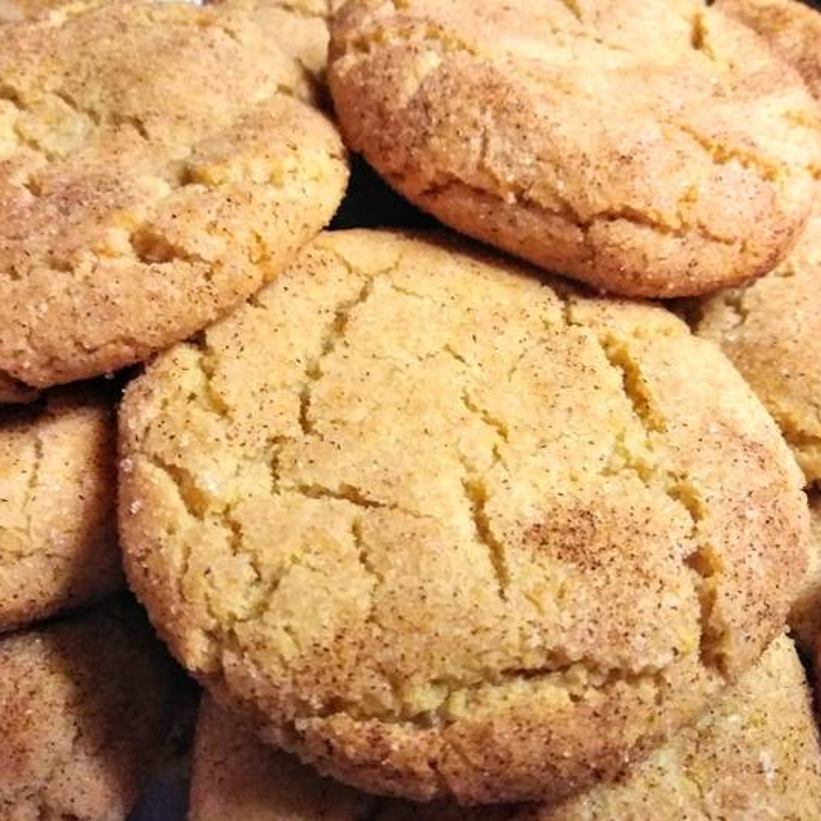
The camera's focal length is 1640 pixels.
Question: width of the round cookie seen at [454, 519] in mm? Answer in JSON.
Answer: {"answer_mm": 78}

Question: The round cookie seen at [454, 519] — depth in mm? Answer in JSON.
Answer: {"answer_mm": 186}

